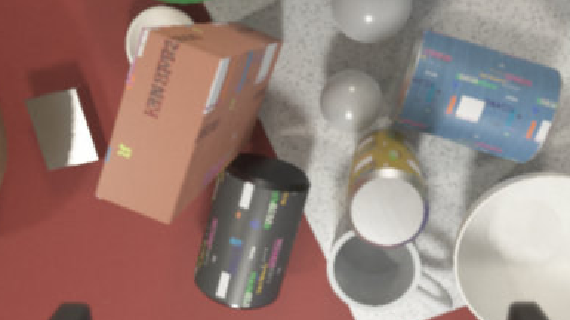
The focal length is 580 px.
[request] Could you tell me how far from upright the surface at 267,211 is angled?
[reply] 72 deg.
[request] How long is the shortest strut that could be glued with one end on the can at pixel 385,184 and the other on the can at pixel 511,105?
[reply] 11mm.
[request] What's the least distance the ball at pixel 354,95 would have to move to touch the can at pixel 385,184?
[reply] 8mm.
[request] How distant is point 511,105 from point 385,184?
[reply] 112mm.
